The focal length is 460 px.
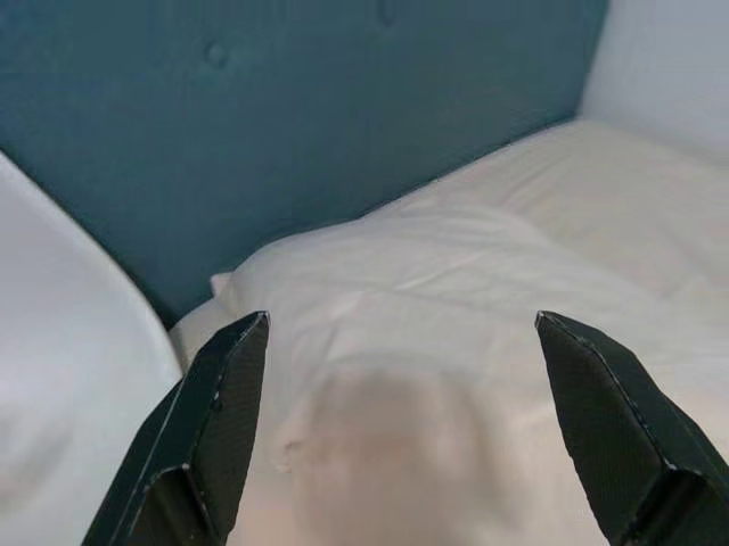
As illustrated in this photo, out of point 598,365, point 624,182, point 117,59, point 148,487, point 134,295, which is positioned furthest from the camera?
point 624,182

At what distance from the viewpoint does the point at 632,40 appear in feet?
2.703

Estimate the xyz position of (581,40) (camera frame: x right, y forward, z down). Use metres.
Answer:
(0.366, 0.778, -0.386)

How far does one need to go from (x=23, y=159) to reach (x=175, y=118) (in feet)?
0.426

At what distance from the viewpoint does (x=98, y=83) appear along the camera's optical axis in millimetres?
380

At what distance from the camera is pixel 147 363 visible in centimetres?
51.5

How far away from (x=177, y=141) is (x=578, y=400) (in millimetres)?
454

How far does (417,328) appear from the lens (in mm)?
357

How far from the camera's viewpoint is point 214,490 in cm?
7.4

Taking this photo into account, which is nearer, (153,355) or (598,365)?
(598,365)

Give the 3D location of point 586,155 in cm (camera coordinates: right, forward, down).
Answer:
(40.8, 85.1, -20.8)

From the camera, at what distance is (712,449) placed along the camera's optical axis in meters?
0.071

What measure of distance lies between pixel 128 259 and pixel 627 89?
0.889 metres

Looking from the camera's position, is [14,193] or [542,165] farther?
[542,165]

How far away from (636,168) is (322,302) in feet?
2.328

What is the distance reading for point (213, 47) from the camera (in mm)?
423

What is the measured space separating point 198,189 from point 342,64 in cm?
20.7

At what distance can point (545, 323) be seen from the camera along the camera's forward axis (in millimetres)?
110

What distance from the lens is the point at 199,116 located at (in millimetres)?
453

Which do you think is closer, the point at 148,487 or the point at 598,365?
the point at 148,487

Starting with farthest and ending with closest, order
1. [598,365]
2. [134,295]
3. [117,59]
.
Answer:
1. [134,295]
2. [117,59]
3. [598,365]

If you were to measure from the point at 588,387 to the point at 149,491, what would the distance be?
0.252 feet

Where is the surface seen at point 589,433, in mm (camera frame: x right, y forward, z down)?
(43, 88, 32)
